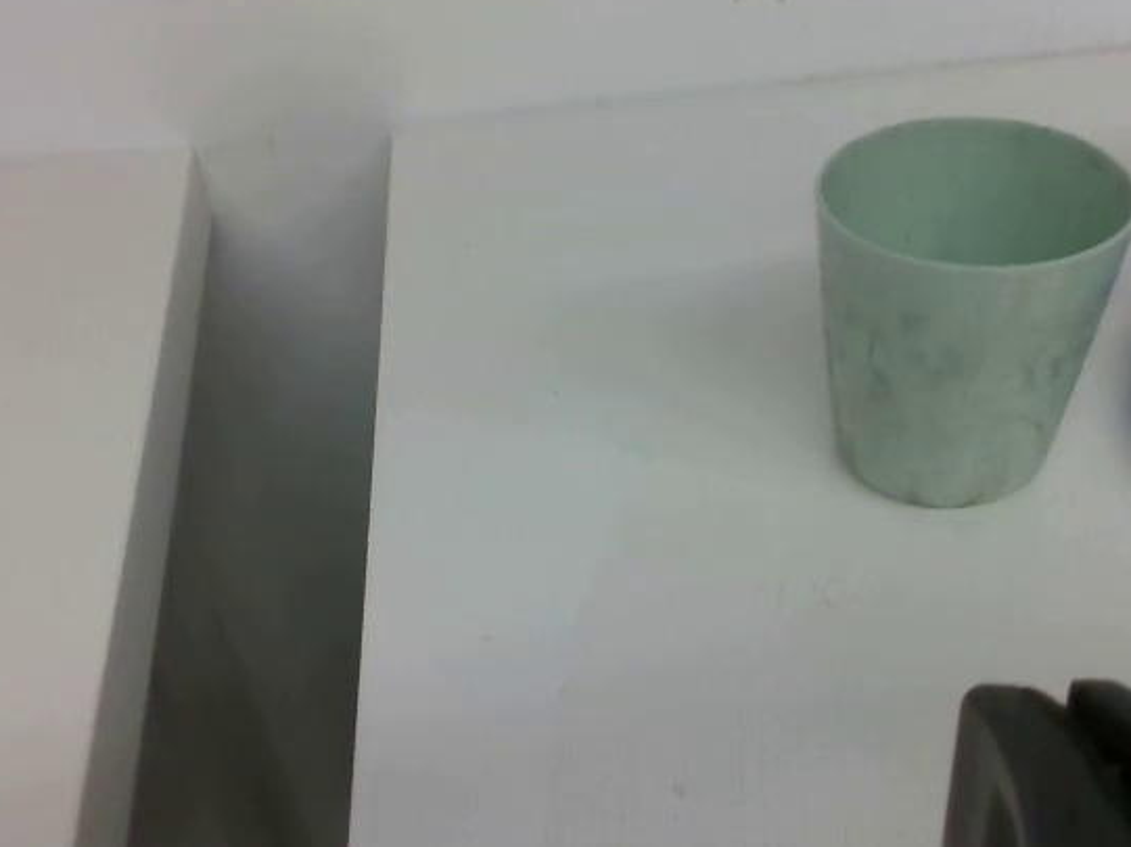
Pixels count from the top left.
(1) Determine the physical width of the green cup located at (973, 237).
Solution: 0.068 meters
(2) how big is the green cup located at (973, 237) lengthwise
Solution: 0.109 meters
(3) What's the distance to the green cup located at (973, 237) from the camera position?
Solution: 0.375 meters
